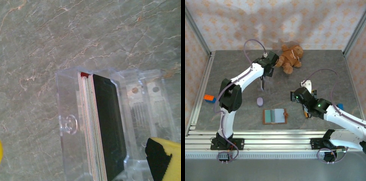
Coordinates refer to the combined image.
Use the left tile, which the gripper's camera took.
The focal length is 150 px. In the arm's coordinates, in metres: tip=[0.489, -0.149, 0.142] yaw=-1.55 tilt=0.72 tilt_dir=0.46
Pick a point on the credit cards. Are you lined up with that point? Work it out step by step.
Credit cards: pixel (108, 128)
Where the gripper would land if it went straight down: (85, 140)
Error right in the picture ~ 0.017 m
Error up in the picture ~ 0.009 m
Picture right, in the arm's axes = (cos(yaw), sin(yaw)) = (cos(-1.55), sin(-1.55)) = (0.021, -1.000)
Picture up, in the arm's axes = (-sin(yaw), cos(yaw)) = (1.000, 0.021)
Move = error right * picture right + error up * picture up = 0.017 * (0.021, -1.000) + 0.009 * (1.000, 0.021) = (0.009, -0.017) m
New position = tip + move = (0.489, -0.149) + (0.009, -0.017) = (0.498, -0.166) m
Length of the move = sqrt(0.009**2 + (-0.017)**2) = 0.019 m
Lined up (within 0.02 m)? 0.019 < 0.02, so yes
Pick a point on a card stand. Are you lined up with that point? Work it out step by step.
Card stand: pixel (68, 124)
Where the gripper would land if it went straight down: (85, 140)
Error right in the picture ~ -0.057 m
Error up in the picture ~ 0.008 m
Picture right, in the arm's axes = (cos(yaw), sin(yaw)) = (cos(-1.55), sin(-1.55)) = (0.021, -1.000)
Picture up, in the arm's axes = (-sin(yaw), cos(yaw)) = (1.000, 0.021)
Move = error right * picture right + error up * picture up = -0.057 * (0.021, -1.000) + 0.008 * (1.000, 0.021) = (0.007, 0.057) m
New position = tip + move = (0.489, -0.149) + (0.007, 0.057) = (0.496, -0.092) m
Length of the move = sqrt(0.007**2 + 0.057**2) = 0.057 m
Lined up (within 0.02 m)? 0.057 >= 0.02, so no
